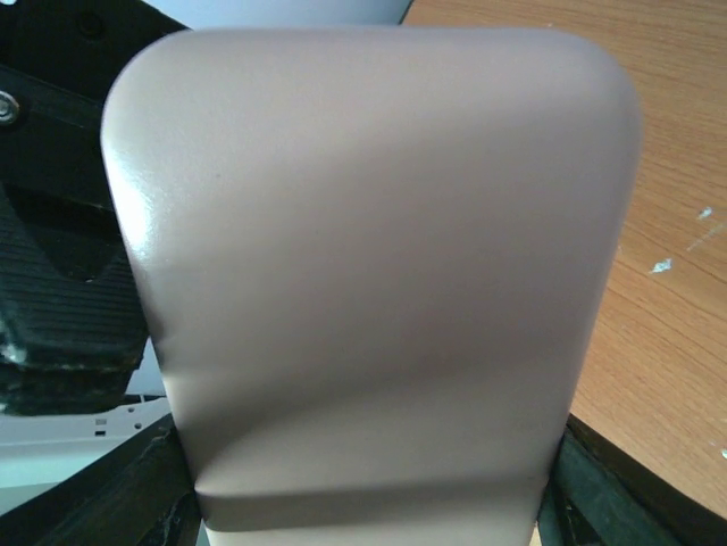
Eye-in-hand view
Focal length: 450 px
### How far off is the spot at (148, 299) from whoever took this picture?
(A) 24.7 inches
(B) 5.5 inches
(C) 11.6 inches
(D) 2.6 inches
(D)

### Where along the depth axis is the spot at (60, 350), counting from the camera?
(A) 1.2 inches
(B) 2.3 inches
(B)

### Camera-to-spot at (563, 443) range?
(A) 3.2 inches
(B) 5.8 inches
(A)

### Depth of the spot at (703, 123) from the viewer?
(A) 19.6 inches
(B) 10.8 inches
(B)

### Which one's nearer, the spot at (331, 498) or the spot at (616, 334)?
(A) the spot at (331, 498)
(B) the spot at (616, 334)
(A)

